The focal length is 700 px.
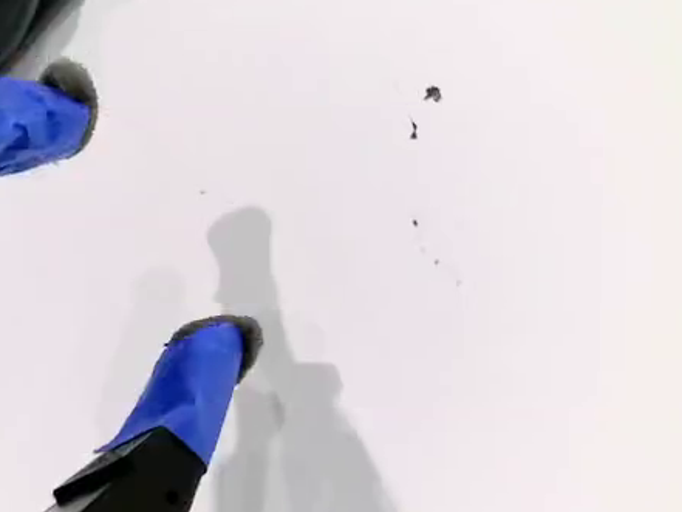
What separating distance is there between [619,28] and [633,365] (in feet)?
0.21

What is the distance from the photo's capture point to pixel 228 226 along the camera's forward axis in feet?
0.58

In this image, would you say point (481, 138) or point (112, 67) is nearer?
point (481, 138)

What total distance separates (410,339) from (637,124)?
0.197 feet

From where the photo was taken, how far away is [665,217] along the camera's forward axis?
0.13 m

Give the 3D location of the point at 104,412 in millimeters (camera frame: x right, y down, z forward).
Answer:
(-66, 44, 191)

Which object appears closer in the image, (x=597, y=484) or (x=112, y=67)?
(x=597, y=484)

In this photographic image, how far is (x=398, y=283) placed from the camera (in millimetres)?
152

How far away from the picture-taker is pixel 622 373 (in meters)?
0.13

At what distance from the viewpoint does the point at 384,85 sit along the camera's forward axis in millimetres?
159

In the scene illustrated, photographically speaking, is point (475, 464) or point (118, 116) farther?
point (118, 116)

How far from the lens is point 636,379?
0.13m

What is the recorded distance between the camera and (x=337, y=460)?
0.509 ft

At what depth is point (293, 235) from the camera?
16.6cm

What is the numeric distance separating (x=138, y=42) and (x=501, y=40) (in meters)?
0.11

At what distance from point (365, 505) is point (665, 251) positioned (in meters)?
0.08

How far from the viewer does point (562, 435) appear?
0.439 ft

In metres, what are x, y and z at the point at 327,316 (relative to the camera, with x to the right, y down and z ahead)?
(-0.003, 0.014, 0.160)

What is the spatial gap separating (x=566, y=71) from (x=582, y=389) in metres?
0.06

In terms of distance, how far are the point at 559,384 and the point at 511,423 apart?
0.039ft

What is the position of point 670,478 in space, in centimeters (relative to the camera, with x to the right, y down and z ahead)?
(5.6, 3.8, 12.5)
